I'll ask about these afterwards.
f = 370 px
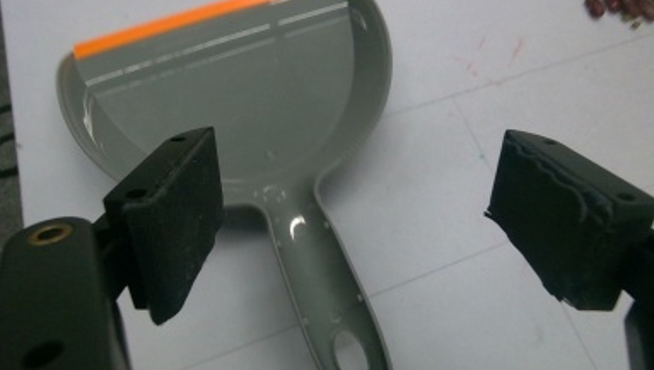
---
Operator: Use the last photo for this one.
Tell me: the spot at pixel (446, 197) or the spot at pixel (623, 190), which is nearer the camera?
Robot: The spot at pixel (623, 190).
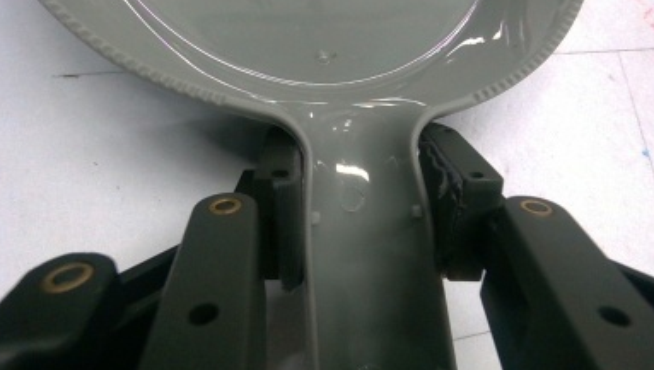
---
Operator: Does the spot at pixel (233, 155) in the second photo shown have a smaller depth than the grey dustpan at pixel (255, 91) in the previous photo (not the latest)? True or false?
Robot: True.
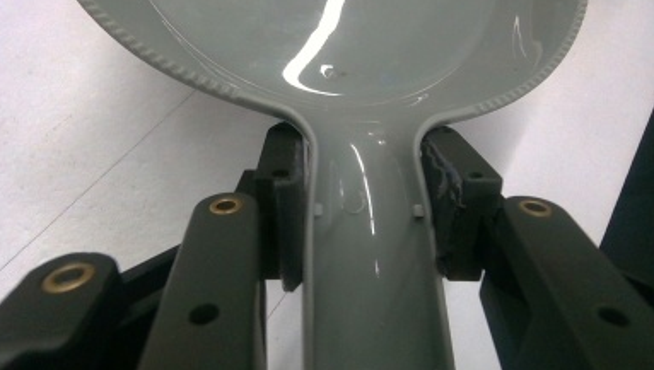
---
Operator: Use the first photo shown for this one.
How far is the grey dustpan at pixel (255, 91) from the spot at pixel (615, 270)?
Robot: 195 mm.
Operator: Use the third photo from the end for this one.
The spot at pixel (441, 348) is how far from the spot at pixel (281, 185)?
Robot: 116 mm.
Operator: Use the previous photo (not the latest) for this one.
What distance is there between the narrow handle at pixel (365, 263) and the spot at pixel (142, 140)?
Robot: 72 mm.
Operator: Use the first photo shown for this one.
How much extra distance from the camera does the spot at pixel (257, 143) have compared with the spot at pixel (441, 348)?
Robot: 34 mm.
